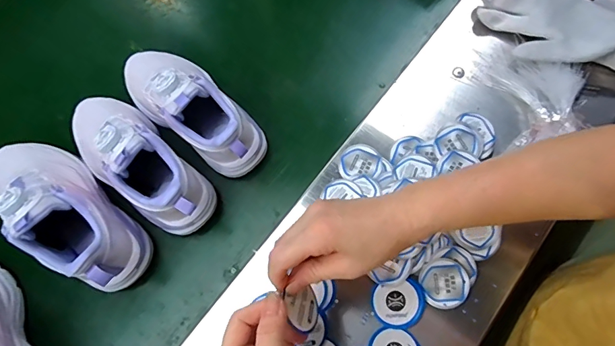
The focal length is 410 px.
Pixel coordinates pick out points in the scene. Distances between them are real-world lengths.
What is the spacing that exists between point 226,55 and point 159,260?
27.0 centimetres

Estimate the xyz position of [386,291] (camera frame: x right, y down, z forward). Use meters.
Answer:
(0.081, 0.119, 0.414)

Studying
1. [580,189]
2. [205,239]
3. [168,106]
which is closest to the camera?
[580,189]

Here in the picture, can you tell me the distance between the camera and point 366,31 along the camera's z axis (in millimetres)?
552

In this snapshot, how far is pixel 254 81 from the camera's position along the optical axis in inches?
21.47

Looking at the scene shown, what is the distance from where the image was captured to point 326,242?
0.306m

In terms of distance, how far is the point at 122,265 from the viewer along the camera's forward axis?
444 mm

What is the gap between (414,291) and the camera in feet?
1.343

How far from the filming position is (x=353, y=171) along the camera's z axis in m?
0.464

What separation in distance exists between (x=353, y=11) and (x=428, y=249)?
33.9cm

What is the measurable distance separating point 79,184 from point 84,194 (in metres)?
0.024

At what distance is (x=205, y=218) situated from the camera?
46.8 cm

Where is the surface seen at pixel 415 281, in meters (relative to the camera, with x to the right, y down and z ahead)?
(0.112, 0.111, 0.416)

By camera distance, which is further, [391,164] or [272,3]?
[272,3]

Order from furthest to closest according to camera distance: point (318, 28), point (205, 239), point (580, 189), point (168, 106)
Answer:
point (318, 28) > point (205, 239) > point (168, 106) > point (580, 189)

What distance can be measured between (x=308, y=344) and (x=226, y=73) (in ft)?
1.141

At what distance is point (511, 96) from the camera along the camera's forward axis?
470 millimetres

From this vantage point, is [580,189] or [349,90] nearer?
[580,189]

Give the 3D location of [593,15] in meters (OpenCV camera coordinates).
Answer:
(0.345, -0.191, 0.469)

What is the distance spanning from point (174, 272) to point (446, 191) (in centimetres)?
32.5

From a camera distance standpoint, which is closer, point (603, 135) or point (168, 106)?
point (603, 135)

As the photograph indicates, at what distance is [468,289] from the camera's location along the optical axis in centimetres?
40.2

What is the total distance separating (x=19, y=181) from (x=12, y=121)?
0.174 meters
